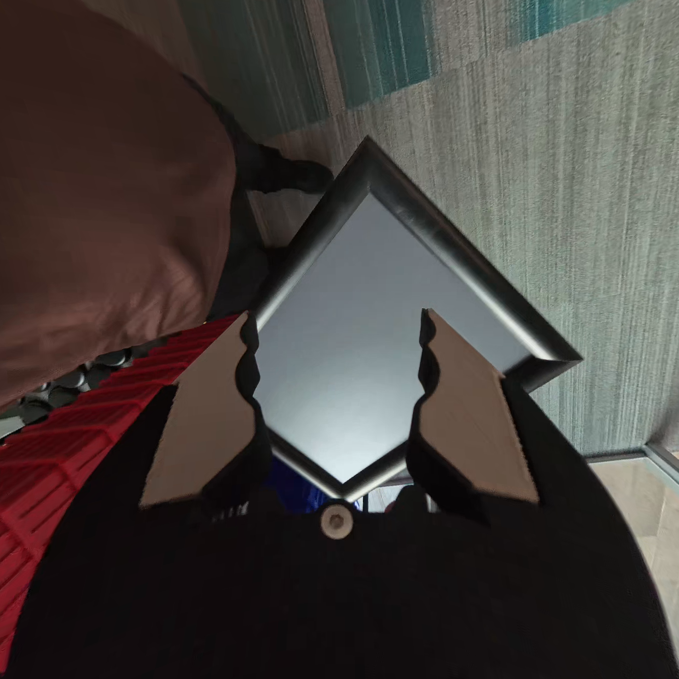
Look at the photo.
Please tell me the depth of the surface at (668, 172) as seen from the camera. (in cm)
Its depth is about 100.0 centimetres.
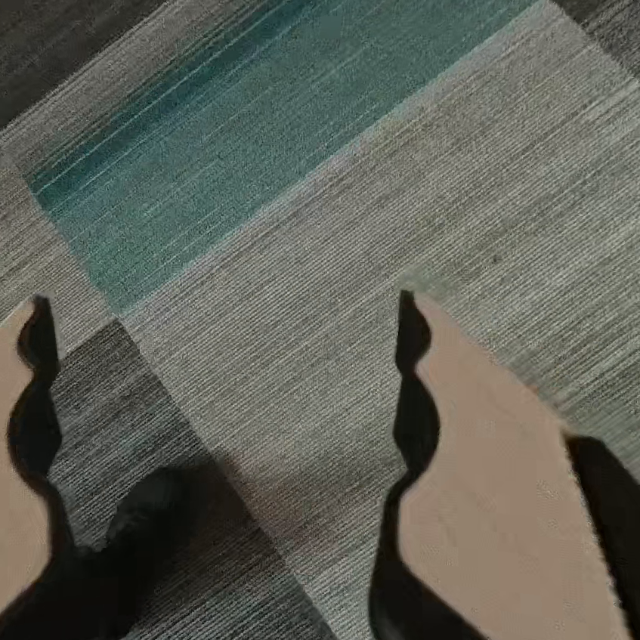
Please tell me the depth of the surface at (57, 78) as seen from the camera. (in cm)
Its depth is about 115.3 centimetres.
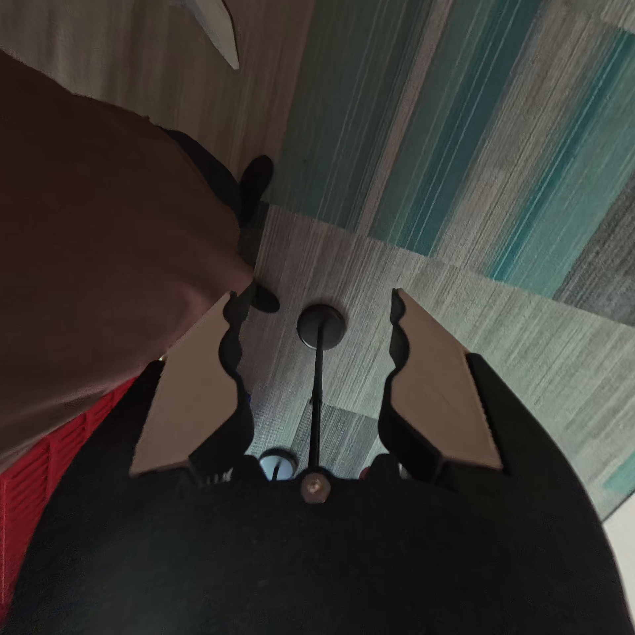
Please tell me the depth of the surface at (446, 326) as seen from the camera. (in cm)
Its depth is about 133.4 centimetres.
